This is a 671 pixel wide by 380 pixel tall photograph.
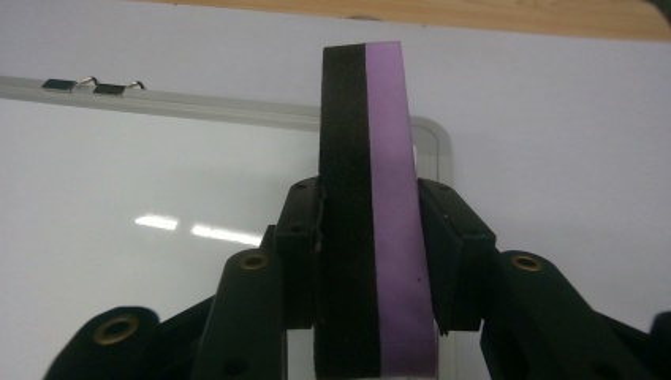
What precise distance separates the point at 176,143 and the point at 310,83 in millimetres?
90

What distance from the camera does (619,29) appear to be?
27.4 cm

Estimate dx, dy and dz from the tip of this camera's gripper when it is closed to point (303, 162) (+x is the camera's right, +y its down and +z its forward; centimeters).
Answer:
(-2.5, -2.1, 6.5)

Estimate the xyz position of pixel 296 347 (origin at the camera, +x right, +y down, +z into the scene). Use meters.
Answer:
(-0.014, 0.059, 0.129)

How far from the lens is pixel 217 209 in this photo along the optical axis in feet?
0.539

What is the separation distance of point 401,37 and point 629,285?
0.651 feet

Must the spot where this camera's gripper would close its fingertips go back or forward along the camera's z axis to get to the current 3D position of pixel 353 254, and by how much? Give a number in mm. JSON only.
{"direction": "back", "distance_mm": 26}

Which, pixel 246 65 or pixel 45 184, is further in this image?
pixel 246 65

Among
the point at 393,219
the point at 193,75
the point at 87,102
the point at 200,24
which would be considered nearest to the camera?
the point at 393,219

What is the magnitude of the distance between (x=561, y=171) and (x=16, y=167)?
0.288 meters

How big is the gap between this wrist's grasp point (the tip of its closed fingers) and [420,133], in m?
0.089

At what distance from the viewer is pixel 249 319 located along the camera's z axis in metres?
0.055

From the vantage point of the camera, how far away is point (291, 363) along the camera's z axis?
0.127m

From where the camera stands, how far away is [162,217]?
0.163m

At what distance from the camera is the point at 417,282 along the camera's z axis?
83mm

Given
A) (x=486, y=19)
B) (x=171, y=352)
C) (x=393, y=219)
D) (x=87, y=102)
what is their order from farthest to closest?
(x=486, y=19)
(x=87, y=102)
(x=393, y=219)
(x=171, y=352)

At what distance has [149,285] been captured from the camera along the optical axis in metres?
0.146

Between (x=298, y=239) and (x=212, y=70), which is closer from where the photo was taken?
(x=298, y=239)

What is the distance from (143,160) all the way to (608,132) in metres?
0.259

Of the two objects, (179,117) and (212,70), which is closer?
(179,117)

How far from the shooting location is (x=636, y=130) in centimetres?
19.6

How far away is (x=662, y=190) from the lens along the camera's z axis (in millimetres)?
175

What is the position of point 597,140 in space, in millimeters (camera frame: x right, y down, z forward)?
(148, -28, 193)

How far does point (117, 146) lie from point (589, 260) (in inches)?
9.56

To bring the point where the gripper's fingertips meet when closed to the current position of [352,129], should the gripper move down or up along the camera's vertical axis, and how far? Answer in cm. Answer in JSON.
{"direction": "up", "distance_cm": 2.6}

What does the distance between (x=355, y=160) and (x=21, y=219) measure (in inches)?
6.71

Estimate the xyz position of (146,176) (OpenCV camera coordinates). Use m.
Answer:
(-0.096, -0.007, 0.175)
